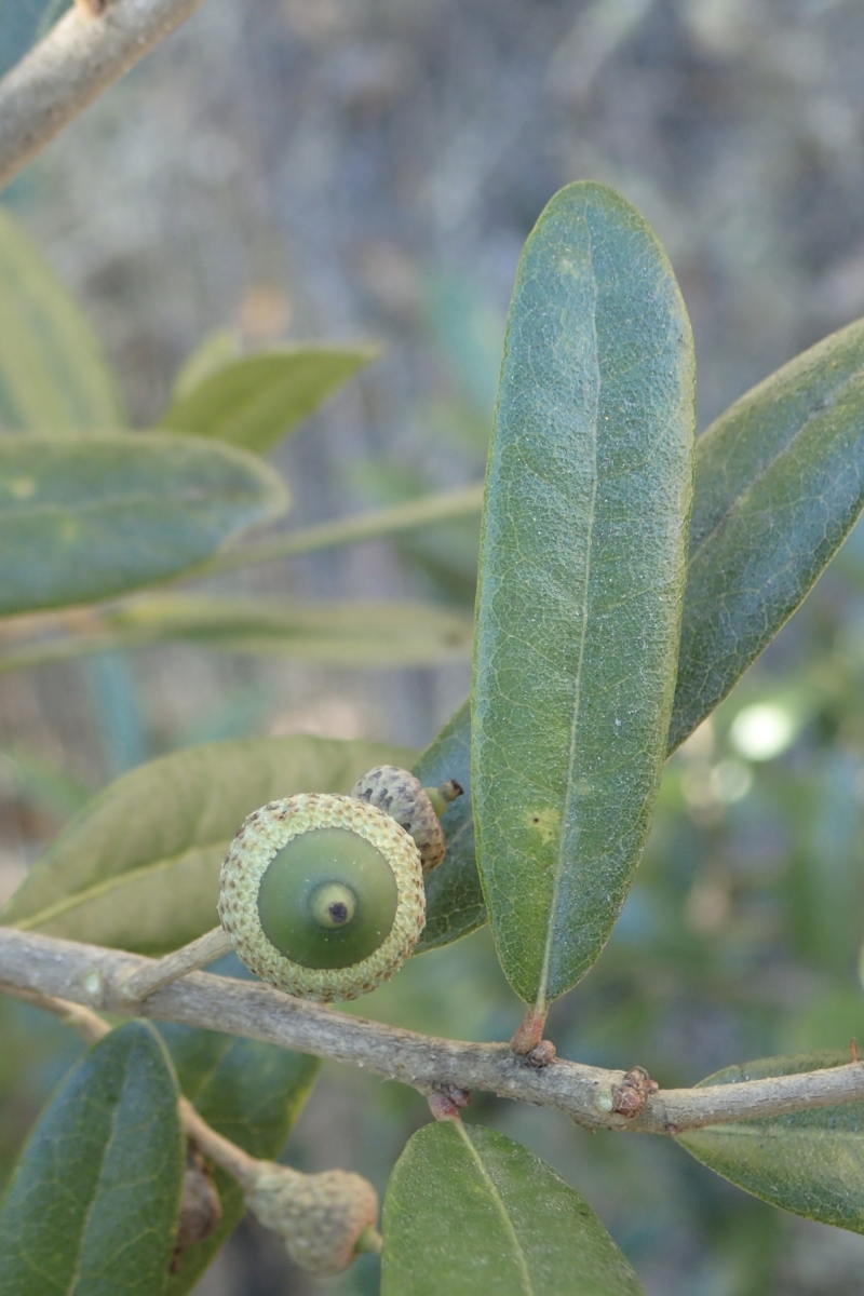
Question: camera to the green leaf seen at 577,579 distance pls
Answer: Around 116 millimeters

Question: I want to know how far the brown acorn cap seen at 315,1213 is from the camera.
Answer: Around 127 millimeters

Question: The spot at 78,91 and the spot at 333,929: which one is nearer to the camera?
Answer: The spot at 333,929

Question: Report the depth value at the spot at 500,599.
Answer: Around 115 millimeters

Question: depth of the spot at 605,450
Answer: Around 116 millimeters

